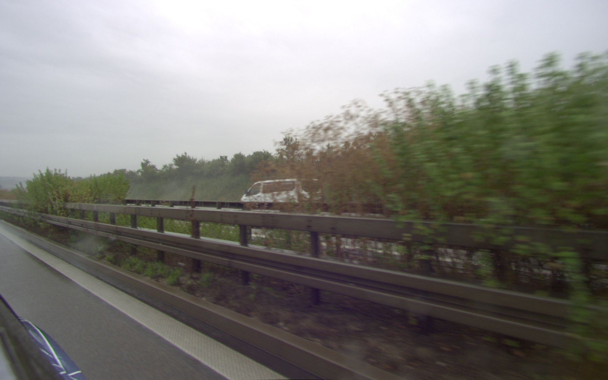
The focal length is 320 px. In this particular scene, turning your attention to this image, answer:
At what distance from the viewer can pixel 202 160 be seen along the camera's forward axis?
57.0m

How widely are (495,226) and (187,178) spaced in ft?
186

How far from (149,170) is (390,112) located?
69338 mm

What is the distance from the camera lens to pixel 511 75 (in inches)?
86.3

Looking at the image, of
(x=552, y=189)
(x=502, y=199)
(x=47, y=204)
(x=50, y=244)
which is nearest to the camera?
(x=552, y=189)

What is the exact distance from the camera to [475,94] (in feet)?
8.84

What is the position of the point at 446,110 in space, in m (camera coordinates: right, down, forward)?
(1.43, -0.74, 3.06)

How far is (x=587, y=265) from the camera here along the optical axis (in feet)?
5.56

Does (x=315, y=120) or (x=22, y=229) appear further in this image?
(x=22, y=229)

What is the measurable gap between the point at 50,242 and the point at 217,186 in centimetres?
3774

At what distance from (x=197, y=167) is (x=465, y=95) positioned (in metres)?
52.7

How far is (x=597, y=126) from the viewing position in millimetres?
1780

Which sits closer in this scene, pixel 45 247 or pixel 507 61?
pixel 507 61

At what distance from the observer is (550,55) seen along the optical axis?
2.18m

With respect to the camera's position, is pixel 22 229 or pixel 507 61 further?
pixel 22 229

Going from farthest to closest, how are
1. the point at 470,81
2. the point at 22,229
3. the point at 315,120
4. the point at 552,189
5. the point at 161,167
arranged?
the point at 161,167 > the point at 22,229 > the point at 315,120 > the point at 470,81 > the point at 552,189

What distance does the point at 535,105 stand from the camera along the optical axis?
2.13m

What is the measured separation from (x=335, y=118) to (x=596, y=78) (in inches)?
119

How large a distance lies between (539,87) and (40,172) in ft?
47.8

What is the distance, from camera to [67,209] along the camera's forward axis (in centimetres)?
1065

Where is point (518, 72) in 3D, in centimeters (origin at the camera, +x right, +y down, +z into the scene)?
(157, -81, 225)

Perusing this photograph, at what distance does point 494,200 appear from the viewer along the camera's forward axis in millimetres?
2251

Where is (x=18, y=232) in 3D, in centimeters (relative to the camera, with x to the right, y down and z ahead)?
(-1066, 163, 1200)
